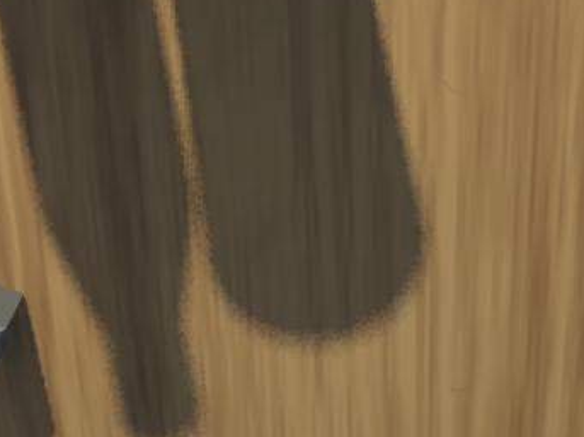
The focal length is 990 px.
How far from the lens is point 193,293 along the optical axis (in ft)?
1.273

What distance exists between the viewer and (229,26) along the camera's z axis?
1.168ft

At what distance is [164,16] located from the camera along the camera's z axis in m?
0.353

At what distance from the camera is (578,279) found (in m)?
0.395

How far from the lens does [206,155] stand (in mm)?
371

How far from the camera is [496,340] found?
402 millimetres

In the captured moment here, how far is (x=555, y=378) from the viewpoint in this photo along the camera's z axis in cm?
40.8

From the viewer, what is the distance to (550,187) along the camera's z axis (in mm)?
382
